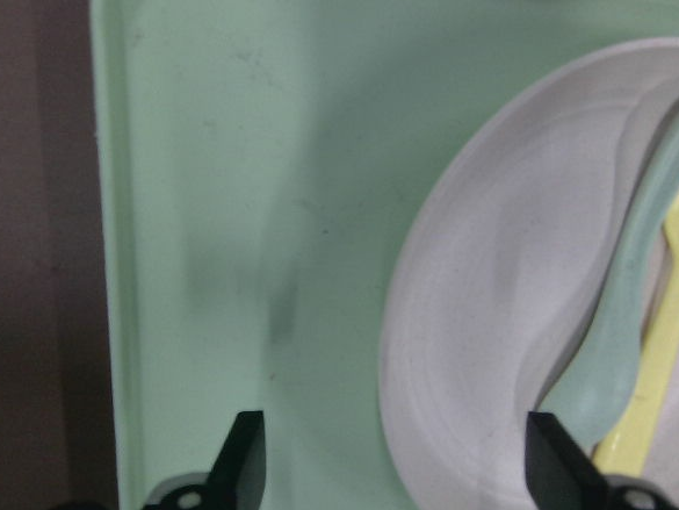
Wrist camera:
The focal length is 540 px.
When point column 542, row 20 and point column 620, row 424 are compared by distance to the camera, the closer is point column 542, row 20.
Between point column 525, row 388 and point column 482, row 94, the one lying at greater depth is point column 525, row 388.
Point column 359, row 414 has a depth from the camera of 21 cm.
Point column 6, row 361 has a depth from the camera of 17 cm.
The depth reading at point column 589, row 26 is 20 cm.
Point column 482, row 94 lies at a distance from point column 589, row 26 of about 5 cm.
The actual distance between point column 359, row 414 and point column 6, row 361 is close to 12 cm.
